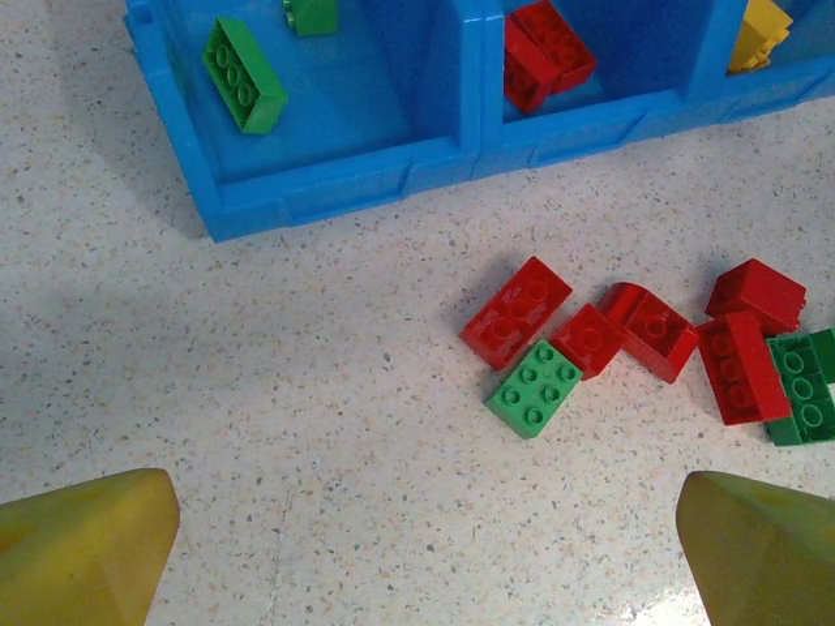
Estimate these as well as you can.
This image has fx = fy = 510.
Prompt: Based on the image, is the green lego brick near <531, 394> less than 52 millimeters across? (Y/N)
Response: Y

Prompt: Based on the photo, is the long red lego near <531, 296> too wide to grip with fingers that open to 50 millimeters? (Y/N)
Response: N

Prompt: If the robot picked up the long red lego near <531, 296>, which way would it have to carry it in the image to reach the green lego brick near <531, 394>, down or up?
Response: down

